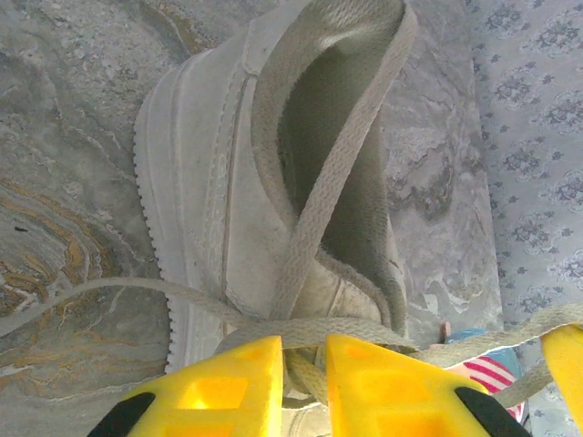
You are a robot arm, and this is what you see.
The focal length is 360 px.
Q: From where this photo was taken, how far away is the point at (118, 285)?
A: 6.0 inches, roughly.
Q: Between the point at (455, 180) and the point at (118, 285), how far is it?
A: It's about 15.8 inches.
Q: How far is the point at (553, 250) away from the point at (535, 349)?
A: The distance is about 6.4 inches.
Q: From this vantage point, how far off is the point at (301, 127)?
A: That's 6.1 inches.
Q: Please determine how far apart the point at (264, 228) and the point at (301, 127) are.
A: 2.7 inches or so.
